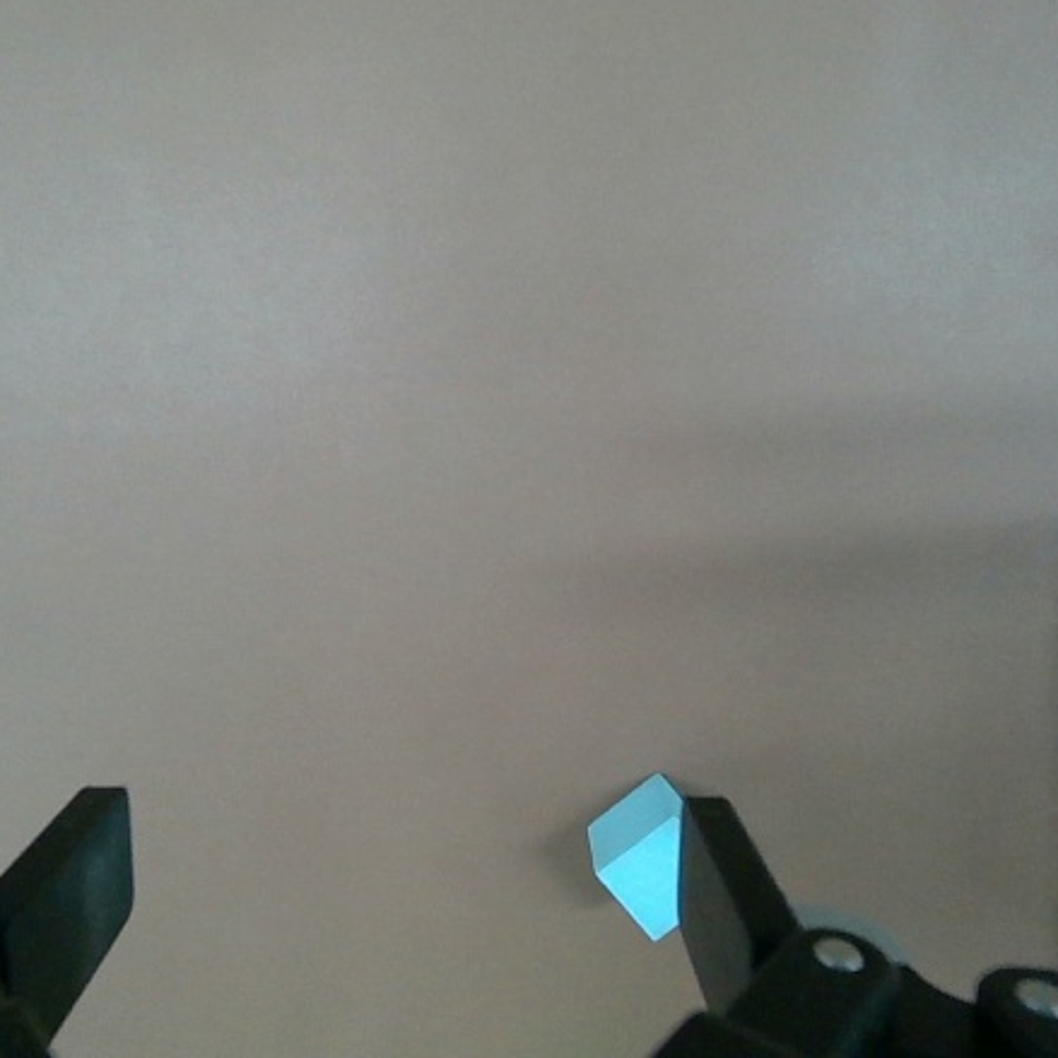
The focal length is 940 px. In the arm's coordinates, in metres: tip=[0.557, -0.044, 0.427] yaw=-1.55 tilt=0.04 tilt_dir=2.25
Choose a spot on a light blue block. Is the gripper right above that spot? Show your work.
Light blue block: pixel (637, 839)
Where the gripper would land: (471, 511)
Gap right in the picture ≈ 0.099 m
Gap up in the picture ≈ -0.195 m
Picture right, in the arm's axes = (cos(yaw), sin(yaw)) = (cos(-1.55), sin(-1.55)) = (0.021, -1.000)
Picture up, in the arm's axes = (-sin(yaw), cos(yaw)) = (1.000, 0.021)
Move = gap right * picture right + gap up * picture up = 0.099 * (0.021, -1.000) + (-0.195) * (1.000, 0.021) = (-0.193, -0.103) m
New position = tip + move = (0.557, -0.044) + (-0.193, -0.103) = (0.364, -0.147) m
Distance to move = sqrt((-0.193)^2 + (-0.103)^2) = 0.219 m
Lined up (within 0.02 m)? 0.219 >= 0.02, so no
